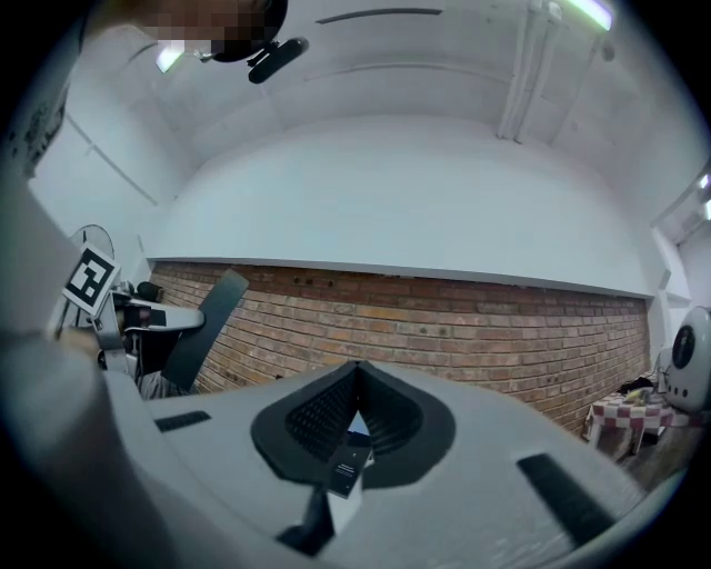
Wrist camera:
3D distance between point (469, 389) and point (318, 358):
736mm.
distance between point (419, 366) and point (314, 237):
740mm.
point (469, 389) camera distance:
65mm.
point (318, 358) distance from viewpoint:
701mm.
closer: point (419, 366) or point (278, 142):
Point (419, 366).
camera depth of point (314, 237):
777mm.
